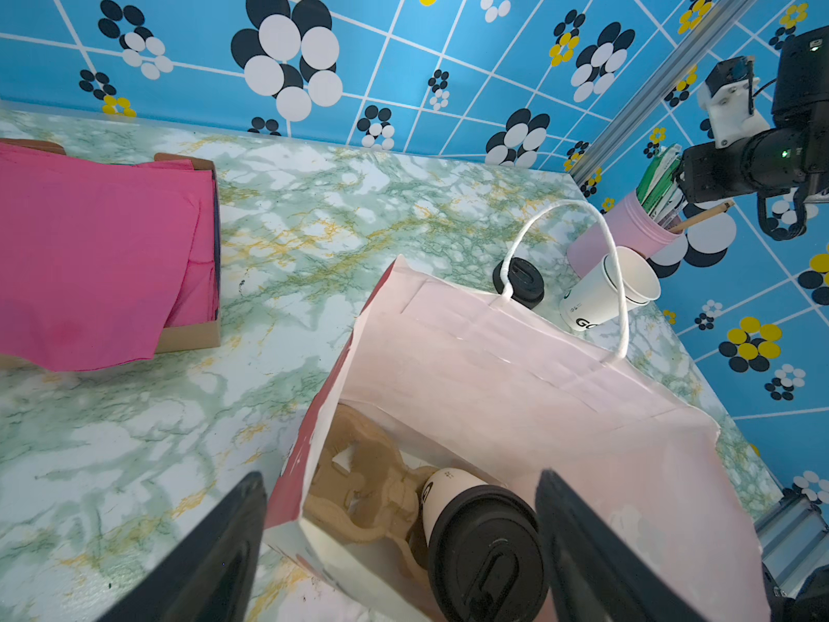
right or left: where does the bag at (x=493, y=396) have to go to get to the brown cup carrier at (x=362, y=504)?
left

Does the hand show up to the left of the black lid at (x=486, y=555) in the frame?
yes

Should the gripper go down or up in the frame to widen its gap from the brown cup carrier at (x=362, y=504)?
up

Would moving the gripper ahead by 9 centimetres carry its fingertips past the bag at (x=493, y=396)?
no

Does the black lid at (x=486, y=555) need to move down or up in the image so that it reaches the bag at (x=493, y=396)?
up

